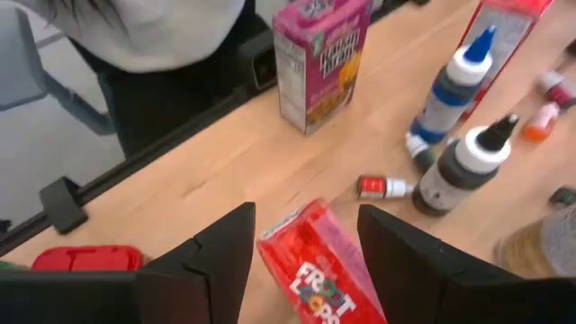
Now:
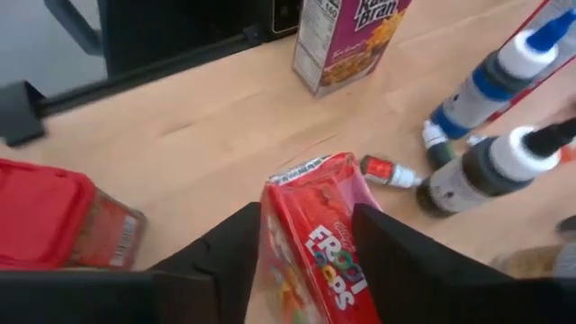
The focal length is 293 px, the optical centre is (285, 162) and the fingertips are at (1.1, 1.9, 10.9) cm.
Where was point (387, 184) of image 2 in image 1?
[384, 197]
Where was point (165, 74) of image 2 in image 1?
[174, 144]
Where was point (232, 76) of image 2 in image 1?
[231, 132]
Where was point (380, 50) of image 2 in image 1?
[351, 84]
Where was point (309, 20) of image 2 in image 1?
[284, 76]
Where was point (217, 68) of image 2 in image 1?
[217, 129]
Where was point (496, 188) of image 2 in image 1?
[470, 183]
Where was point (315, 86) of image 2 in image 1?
[303, 127]
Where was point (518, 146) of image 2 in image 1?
[475, 146]
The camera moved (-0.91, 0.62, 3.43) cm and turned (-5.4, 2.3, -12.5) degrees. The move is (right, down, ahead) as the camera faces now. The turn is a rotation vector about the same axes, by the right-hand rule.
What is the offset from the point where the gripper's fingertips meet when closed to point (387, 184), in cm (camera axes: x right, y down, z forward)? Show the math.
In image 1: (384, 197)
Lens distortion: small
Corrected for the turn = (384, 197) rotated by (5.4, -2.3, 12.5) degrees = (364, 188)
Disparity in x = 364 − 387 = -23 px
Pixels from centre = 364 − 285 = 79 px
Depth = (focal length × move right − pixels from centre × move ahead) ÷ disparity = (293 × (-0.91) − 79 × 3.43) ÷ (-23) = (-266.63 − 270.97) ÷ (-23) = -537.6 ÷ (-23) = 23.4 cm
Right of the camera = (x − centre x) × depth ÷ focal length = (387 − 285) × 23.4 ÷ 293 = 8.1 cm
Down from the camera = (y − centre y) × depth ÷ focal length = (184 − 162) × 23.4 ÷ 293 = 1.8 cm
From the fingertips = (right, down, depth) − fingertips = (8.1, 1.8, 23.4) − (1.1, 1.9, 10.9) = (7.0, -0.1, 12.5) cm
Would the fingertips close on that exact spot? no
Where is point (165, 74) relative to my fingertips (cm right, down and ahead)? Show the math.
In image 1: (174, 144)
Lens distortion: small
Corrected for the turn = (174, 144) rotated by (5.4, -2.3, 12.5) degrees = (169, 90)
Disparity in y = 90 − 74 = 16 px
Pixels from centre = 90 − 162 = -72 px
Depth = (focal length × move down − pixels from centre × move ahead) ÷ disparity = (293 × 0.62 − (-72) × 3.43) ÷ 16 = (181.66 − (-246.96)) ÷ 16 = 428.62 ÷ 16 = 26.8 cm
Right of the camera ≈ -11.1 cm
Down from the camera ≈ -8.2 cm
From the fingertips = (right, down, depth) − fingertips = (-11.1, -8.2, 26.8) − (1.1, 1.9, 10.9) = (-12.2, -10.1, 15.9) cm
Would the fingertips close on that exact spot? no
